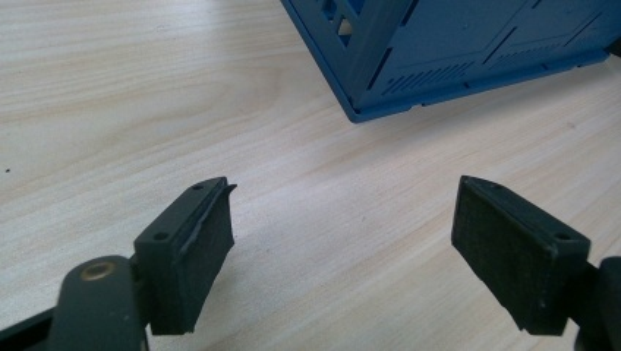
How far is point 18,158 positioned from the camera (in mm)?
124

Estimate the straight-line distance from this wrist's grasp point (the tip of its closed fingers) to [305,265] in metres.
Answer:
0.036

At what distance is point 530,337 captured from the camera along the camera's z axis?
0.135 m

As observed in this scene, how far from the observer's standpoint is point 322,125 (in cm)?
16.6

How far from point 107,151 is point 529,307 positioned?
0.502 feet

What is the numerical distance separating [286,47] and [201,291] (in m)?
0.151

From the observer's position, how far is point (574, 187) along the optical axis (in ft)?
0.615

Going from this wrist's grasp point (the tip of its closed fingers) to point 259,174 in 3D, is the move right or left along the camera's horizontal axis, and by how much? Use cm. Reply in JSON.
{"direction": "left", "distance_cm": 3.3}

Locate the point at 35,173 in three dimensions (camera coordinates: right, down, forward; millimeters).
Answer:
(-107, -1, 123)

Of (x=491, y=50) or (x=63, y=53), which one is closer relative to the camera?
(x=63, y=53)

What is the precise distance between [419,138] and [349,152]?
45mm

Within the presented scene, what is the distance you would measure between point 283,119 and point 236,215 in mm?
56

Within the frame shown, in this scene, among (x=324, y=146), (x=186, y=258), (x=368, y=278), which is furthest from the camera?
(x=324, y=146)

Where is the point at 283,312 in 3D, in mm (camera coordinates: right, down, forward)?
(-10, 52, 120)

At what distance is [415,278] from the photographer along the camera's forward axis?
13.8cm

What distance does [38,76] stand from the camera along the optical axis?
0.142 meters

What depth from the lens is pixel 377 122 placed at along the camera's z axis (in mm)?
175

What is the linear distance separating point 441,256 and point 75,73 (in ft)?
0.622

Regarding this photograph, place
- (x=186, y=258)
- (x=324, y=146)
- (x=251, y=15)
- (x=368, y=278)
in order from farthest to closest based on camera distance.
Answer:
(x=251, y=15)
(x=324, y=146)
(x=368, y=278)
(x=186, y=258)

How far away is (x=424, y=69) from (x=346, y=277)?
0.109m

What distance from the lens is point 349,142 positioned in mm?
164

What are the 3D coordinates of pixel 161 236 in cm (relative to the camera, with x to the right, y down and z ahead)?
(-3.1, 1.3, 6.6)

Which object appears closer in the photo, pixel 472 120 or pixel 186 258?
pixel 186 258

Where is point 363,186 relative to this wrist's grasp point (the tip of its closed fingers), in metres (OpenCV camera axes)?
(0.016, -0.002, 0.041)

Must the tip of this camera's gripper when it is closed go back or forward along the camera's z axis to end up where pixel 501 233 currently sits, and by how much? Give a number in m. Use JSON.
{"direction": "back", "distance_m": 0.038}

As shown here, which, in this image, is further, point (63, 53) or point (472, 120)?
point (472, 120)

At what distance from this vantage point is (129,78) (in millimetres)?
152
